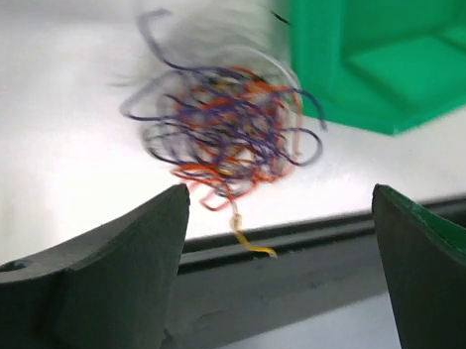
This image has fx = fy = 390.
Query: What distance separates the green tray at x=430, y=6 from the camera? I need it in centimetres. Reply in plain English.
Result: Approximately 28.9 cm.
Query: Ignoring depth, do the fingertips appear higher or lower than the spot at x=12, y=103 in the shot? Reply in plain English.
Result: In the shot, the fingertips appear lower than the spot at x=12, y=103.
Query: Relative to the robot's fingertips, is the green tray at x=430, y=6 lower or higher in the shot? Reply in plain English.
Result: The green tray at x=430, y=6 is higher in the shot.
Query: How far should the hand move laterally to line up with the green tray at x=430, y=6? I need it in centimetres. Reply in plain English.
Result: Close to 11.7 cm to the right.
